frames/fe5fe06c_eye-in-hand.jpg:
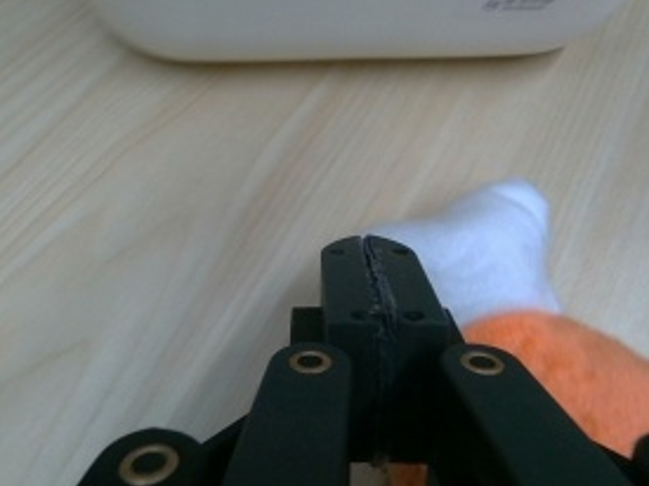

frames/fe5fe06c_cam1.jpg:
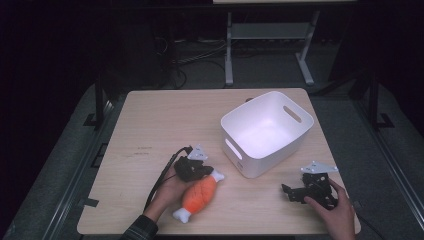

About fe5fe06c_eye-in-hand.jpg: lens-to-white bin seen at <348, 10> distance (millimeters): 141
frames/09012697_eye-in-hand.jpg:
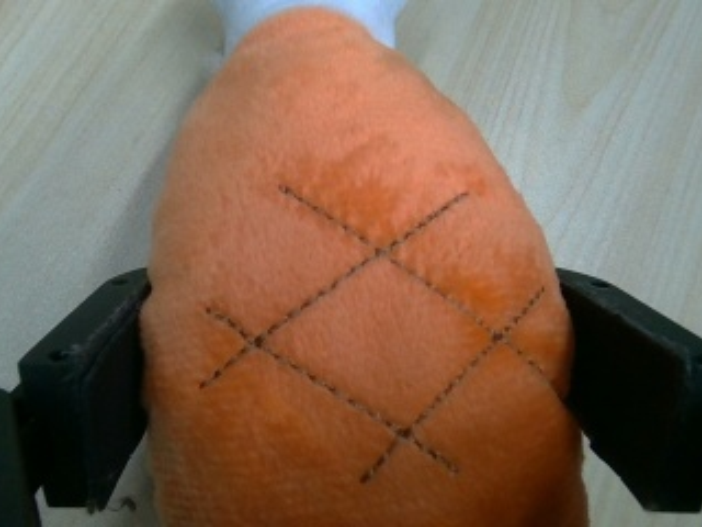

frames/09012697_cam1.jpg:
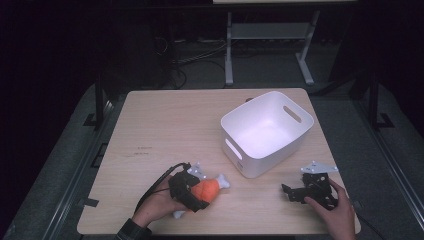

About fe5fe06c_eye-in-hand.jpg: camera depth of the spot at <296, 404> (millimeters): 63
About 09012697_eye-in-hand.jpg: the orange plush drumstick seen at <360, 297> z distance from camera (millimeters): 67
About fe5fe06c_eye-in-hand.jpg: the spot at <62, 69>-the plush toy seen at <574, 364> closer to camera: plush toy seen at <574, 364>
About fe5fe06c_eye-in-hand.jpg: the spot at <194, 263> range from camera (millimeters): 137
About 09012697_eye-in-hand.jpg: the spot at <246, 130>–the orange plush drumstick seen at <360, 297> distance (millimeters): 32
